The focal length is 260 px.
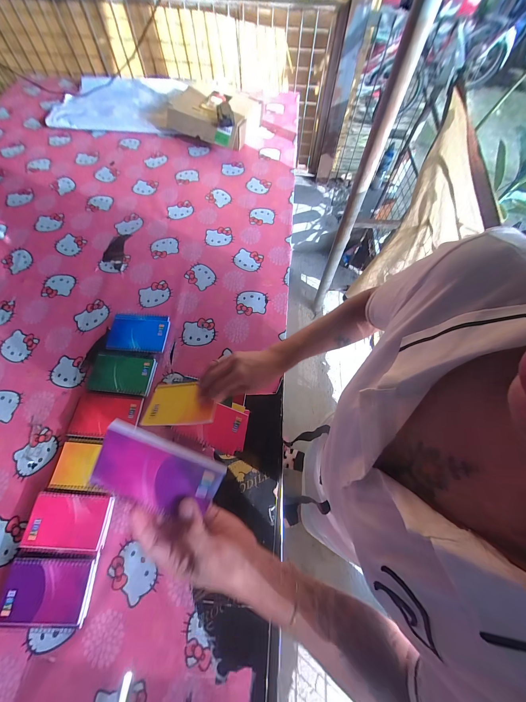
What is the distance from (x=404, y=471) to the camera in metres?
0.23

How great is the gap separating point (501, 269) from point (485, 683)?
26.6 cm

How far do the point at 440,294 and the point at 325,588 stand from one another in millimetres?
354

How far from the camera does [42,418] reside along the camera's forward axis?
54.5cm

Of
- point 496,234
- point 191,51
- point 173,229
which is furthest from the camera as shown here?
point 191,51

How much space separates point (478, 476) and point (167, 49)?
1.70 m

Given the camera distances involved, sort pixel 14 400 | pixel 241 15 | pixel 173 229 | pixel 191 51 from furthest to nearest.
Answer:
pixel 191 51, pixel 241 15, pixel 173 229, pixel 14 400

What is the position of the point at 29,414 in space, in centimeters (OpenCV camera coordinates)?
(-50.0, 13.7, 54.8)

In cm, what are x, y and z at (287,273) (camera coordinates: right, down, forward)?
(6.7, -21.6, 71.1)

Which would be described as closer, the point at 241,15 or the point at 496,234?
the point at 496,234

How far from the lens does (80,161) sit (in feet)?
2.96

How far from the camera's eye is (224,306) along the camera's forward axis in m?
0.67

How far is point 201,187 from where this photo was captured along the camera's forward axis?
86.8 centimetres

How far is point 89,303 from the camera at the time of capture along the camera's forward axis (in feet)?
2.17

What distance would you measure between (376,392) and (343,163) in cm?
186.8

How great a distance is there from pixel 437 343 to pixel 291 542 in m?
1.33

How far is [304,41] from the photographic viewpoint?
1.12 m

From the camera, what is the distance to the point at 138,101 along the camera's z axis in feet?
3.44

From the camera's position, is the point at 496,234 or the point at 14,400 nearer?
the point at 496,234

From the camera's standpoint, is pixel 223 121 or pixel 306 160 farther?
pixel 306 160

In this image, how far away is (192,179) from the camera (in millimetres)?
878

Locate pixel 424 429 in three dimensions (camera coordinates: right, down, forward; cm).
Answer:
(13.5, 6.5, 21.4)

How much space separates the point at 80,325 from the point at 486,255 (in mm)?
769
